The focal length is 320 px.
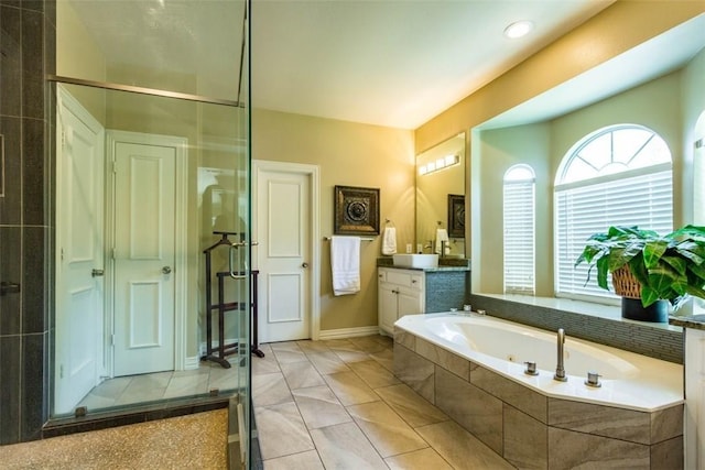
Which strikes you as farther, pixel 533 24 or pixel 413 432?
pixel 533 24

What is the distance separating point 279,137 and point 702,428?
363cm

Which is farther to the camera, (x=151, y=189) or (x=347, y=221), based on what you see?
(x=347, y=221)

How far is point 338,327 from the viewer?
364 cm

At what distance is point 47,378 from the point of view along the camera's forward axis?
5.68ft

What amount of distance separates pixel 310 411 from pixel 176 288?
1.45m

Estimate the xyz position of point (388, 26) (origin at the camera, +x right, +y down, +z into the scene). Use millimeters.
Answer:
(245, -1427, 2160)

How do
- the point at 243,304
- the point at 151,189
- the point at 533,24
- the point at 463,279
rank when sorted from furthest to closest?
the point at 463,279 > the point at 151,189 > the point at 533,24 > the point at 243,304

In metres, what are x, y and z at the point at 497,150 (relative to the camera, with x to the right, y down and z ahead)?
(1.44, -0.85, 3.14)

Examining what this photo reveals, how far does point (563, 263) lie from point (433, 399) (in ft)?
6.00

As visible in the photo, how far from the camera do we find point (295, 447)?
1.66 m

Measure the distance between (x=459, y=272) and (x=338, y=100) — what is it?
213 centimetres

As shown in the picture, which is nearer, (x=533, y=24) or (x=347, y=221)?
(x=533, y=24)

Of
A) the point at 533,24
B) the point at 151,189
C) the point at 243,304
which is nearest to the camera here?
the point at 243,304

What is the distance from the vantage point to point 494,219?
316cm

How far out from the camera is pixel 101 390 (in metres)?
2.16

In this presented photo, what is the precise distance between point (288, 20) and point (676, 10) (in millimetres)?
2186

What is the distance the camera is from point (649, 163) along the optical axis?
7.47ft

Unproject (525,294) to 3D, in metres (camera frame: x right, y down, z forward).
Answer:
(1.67, 0.57, 3.04)

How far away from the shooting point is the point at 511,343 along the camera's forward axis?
2.42m

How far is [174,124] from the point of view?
252cm

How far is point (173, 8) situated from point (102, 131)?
100 centimetres

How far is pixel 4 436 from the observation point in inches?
64.5
